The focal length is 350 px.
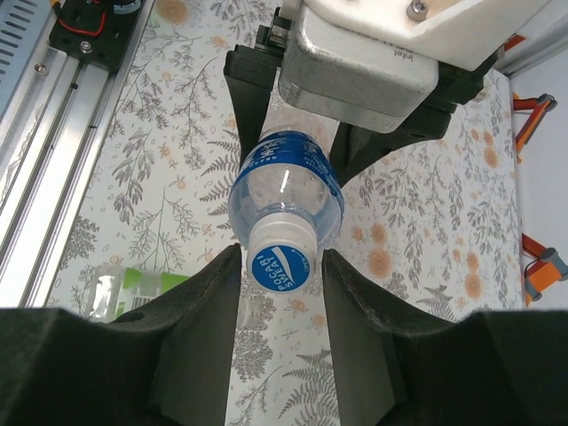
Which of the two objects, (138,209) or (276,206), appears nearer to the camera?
(276,206)

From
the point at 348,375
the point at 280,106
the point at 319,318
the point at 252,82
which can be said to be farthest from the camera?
the point at 280,106

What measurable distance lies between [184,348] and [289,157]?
12.6 cm

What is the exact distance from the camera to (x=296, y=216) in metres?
0.15

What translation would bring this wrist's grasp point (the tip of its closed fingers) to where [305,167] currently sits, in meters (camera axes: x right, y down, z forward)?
(0.012, -0.041, 0.025)

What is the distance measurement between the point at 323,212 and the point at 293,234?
35mm

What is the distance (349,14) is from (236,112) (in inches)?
4.20

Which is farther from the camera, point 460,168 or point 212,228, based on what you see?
point 460,168

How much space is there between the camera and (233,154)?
43.6 cm

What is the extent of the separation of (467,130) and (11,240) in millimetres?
711

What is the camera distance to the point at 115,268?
31.3 cm

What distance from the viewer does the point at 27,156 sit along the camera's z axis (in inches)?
13.36

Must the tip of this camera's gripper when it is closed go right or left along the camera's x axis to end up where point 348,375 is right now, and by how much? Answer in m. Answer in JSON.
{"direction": "right", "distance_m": 0.018}

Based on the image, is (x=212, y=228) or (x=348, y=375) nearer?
(x=348, y=375)

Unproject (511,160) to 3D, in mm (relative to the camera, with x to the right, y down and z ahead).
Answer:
(459, -104, 703)

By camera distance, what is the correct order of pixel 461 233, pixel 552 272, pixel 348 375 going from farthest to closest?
pixel 552 272, pixel 461 233, pixel 348 375

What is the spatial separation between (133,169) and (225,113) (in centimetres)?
13.6

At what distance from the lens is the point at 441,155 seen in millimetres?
609

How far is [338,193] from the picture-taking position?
188 mm

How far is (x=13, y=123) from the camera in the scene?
34.1 cm

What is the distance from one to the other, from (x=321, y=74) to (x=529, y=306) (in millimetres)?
730

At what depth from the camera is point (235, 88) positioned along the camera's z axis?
161 mm

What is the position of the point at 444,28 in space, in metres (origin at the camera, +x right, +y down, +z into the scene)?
(0.041, -0.047, 0.088)

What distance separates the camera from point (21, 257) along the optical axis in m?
0.32

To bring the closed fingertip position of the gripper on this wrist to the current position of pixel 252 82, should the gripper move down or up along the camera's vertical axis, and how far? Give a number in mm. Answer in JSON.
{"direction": "up", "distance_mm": 74}

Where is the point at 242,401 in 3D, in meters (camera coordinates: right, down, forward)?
(-0.046, 0.205, 0.375)

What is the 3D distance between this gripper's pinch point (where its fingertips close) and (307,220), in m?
0.02
